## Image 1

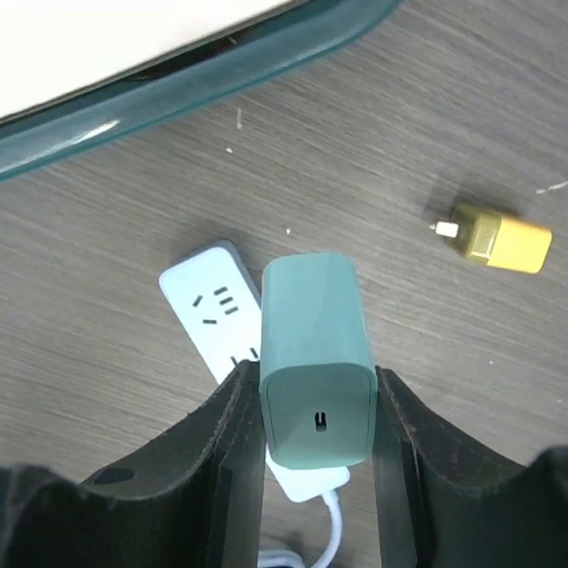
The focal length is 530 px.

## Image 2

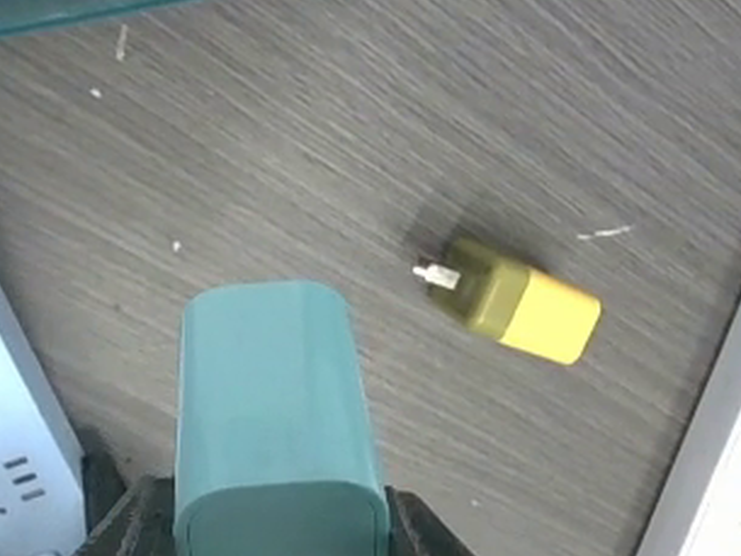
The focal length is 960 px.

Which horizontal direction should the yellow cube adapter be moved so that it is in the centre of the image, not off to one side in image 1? Left.
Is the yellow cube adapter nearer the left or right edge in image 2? Right.
